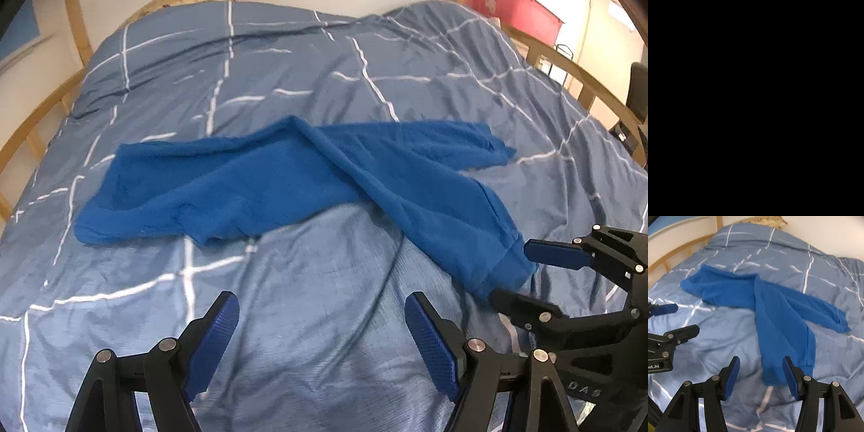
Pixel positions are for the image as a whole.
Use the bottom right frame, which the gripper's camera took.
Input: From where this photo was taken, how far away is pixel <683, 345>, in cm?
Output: 20.8
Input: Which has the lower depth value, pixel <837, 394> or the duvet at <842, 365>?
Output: pixel <837, 394>
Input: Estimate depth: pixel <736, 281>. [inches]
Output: 12.2
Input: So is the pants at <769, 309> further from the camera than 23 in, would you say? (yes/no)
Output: no
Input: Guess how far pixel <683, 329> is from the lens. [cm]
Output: 10.1
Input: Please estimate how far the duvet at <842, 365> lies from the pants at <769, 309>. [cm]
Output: 22.5
